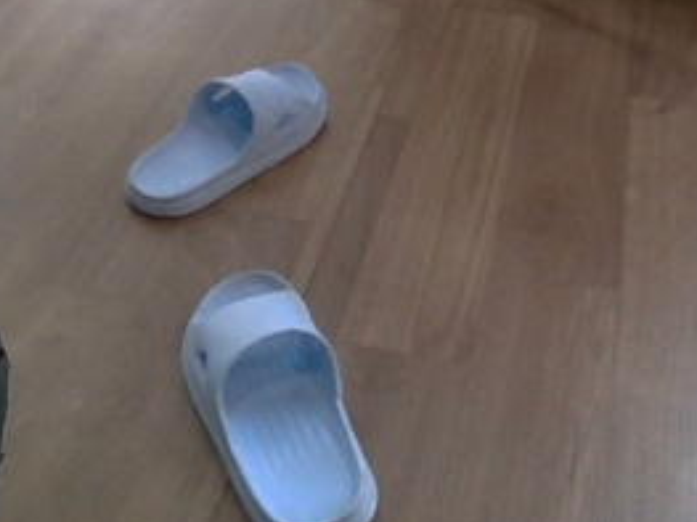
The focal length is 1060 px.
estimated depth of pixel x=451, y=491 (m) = 0.718
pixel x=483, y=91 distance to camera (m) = 1.097
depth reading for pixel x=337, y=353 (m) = 0.810
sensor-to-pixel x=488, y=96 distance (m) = 1.087
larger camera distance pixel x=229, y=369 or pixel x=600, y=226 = pixel x=600, y=226
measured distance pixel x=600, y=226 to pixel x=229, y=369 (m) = 0.366
